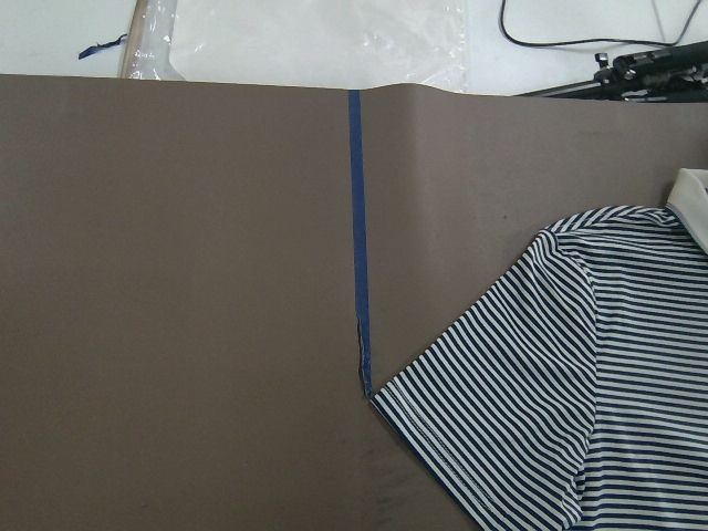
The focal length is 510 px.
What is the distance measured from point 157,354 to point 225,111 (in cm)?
20.1

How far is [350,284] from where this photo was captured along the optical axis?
39.0cm

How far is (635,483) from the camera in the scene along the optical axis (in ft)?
1.213

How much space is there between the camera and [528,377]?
15.20 inches

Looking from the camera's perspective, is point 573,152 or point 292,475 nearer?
point 292,475

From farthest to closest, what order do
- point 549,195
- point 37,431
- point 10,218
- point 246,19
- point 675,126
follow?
point 246,19
point 675,126
point 549,195
point 10,218
point 37,431

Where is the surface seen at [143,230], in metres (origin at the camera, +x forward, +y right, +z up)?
(0.384, -0.157, 0.028)

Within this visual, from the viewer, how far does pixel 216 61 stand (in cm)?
54.2

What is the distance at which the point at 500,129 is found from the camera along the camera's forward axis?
0.447 meters

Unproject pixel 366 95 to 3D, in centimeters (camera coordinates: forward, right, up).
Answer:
(44.1, 1.0, 14.8)

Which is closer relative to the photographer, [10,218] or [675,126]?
[10,218]

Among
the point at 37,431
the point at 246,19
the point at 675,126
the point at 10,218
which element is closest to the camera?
the point at 37,431

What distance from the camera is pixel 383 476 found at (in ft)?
1.155

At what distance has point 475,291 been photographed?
15.79 inches

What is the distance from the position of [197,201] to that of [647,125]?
1.318 feet

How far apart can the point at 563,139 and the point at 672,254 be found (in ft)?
0.434

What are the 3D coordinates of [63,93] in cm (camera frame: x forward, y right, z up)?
(41.0, -23.2, 14.0)

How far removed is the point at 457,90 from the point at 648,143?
20.9 centimetres

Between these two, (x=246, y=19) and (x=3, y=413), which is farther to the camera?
(x=246, y=19)

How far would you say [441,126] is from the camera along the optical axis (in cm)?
44.1

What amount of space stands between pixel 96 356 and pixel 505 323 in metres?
0.295

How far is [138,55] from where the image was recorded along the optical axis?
1.749 ft

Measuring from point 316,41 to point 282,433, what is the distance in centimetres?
42.2
